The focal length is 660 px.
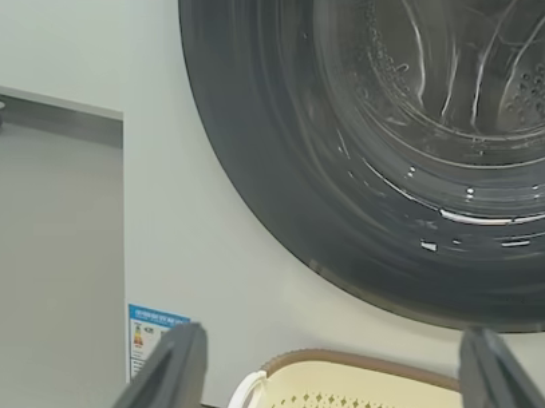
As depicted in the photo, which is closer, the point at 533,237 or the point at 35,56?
the point at 533,237

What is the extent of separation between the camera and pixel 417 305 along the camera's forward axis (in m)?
0.550

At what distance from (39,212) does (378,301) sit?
70.0 cm

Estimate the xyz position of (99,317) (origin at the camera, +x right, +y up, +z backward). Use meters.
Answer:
(-0.219, -0.148, -0.860)

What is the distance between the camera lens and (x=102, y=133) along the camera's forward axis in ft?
4.565

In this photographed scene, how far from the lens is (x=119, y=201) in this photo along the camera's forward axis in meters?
1.146

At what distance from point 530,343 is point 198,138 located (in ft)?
1.141

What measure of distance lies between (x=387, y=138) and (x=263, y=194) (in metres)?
0.116

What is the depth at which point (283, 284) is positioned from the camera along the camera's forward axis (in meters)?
0.614

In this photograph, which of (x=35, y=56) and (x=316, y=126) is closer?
(x=316, y=126)

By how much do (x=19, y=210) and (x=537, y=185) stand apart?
2.721ft

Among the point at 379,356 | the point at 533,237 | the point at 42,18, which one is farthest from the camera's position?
the point at 42,18

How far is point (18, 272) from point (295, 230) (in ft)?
1.763

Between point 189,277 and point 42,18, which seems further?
point 42,18

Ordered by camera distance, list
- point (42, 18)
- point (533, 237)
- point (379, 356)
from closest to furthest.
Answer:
1. point (533, 237)
2. point (379, 356)
3. point (42, 18)

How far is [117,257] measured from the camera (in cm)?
99.2

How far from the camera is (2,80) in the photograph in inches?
52.12

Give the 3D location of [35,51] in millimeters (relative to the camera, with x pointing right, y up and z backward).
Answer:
(-433, 279, -1276)

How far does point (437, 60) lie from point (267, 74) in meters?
0.145

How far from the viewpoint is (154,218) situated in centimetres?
61.5

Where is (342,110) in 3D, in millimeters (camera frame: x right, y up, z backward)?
(59, 76, -547)

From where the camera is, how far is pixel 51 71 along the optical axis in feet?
4.228

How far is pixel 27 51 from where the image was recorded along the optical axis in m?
1.280
